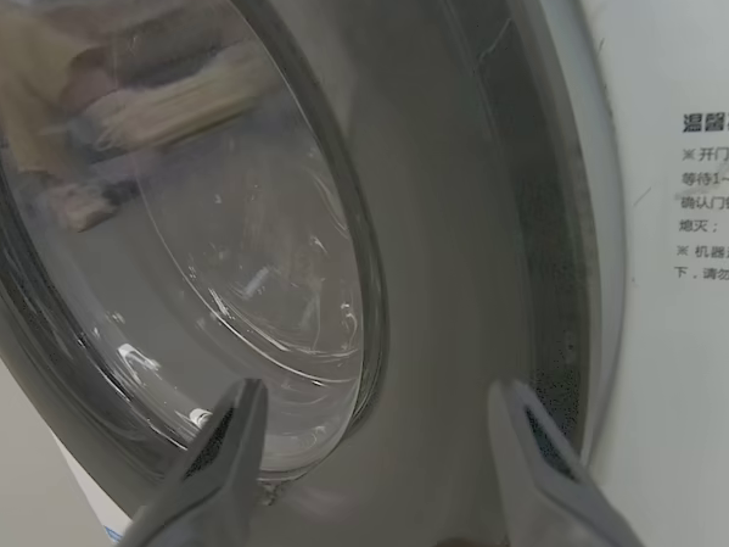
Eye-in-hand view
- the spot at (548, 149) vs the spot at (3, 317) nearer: spot at (548, 149)
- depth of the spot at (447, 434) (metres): 0.20
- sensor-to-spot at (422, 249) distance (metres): 0.18
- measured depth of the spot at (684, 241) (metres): 0.16
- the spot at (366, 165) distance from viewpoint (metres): 0.18
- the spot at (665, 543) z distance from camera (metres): 0.21
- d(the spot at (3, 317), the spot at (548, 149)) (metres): 0.39
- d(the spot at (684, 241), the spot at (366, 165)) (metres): 0.09
